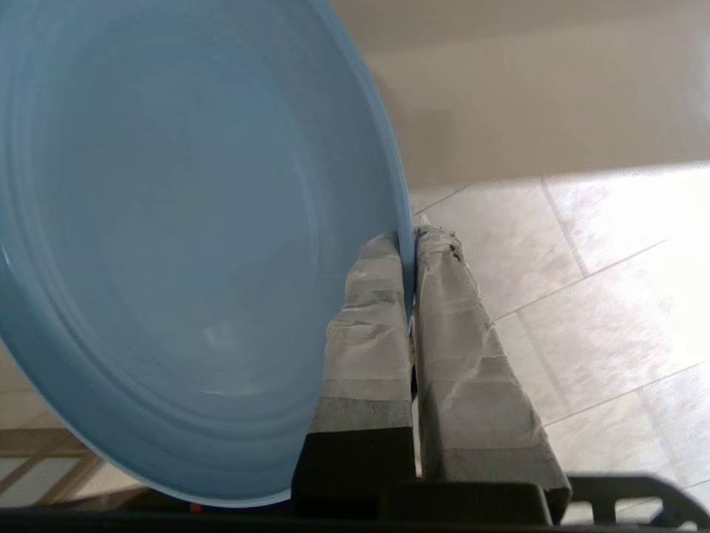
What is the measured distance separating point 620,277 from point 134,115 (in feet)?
3.925

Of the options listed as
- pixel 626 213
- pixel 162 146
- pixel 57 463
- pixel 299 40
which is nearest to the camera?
pixel 299 40

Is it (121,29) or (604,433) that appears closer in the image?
(121,29)

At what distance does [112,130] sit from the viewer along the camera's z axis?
0.193 metres

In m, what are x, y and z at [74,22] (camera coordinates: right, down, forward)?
(-0.100, -0.087, 0.173)

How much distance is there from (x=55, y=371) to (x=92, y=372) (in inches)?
0.56

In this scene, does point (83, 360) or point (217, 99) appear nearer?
point (217, 99)

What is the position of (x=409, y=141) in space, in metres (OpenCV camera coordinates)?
(0.028, -0.062, 0.239)

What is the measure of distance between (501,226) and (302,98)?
1.052 meters

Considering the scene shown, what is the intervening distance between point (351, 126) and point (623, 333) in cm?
124.0

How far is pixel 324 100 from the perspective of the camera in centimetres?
15.7

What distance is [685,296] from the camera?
3.676 ft

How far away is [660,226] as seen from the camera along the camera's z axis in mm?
1086

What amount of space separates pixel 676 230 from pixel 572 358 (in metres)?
0.395

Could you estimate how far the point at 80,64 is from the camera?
18.1 centimetres

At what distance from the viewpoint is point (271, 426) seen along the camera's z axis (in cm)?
19.7

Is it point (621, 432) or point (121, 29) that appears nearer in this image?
point (121, 29)

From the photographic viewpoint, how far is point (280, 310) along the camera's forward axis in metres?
0.193

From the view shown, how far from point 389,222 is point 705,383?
4.557ft

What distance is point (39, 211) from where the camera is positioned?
0.676 ft

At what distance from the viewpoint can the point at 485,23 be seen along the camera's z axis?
22.1 cm

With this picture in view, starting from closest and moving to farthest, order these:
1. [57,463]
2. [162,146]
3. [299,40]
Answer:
[299,40]
[162,146]
[57,463]

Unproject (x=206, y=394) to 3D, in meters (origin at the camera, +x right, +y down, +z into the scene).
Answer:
(-0.064, 0.056, 0.208)
